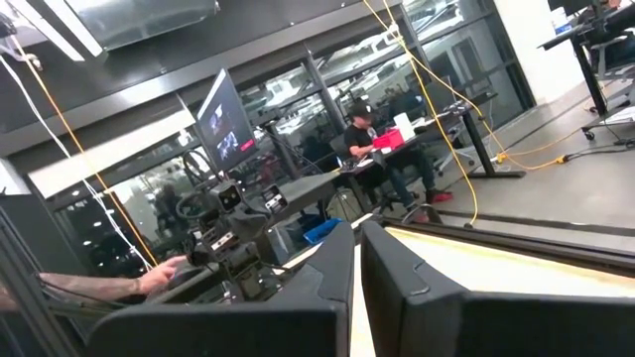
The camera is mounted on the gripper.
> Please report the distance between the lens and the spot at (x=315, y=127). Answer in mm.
Maybe 3667 mm.
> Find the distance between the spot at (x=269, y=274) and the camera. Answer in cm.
Depth: 83.2 cm.
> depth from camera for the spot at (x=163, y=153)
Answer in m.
Depth: 3.281 m.
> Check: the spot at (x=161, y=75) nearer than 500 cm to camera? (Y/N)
Y
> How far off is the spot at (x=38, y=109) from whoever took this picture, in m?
Roughly 2.810 m from the viewpoint.
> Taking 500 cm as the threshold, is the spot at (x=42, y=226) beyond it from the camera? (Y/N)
N
